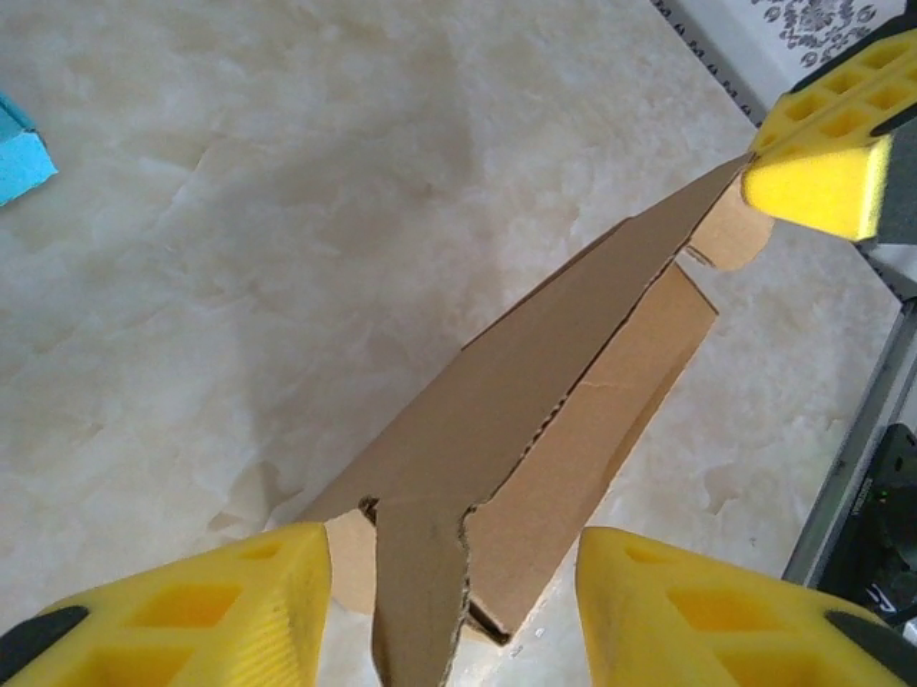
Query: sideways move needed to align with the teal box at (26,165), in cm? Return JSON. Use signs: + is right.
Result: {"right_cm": -19.9}
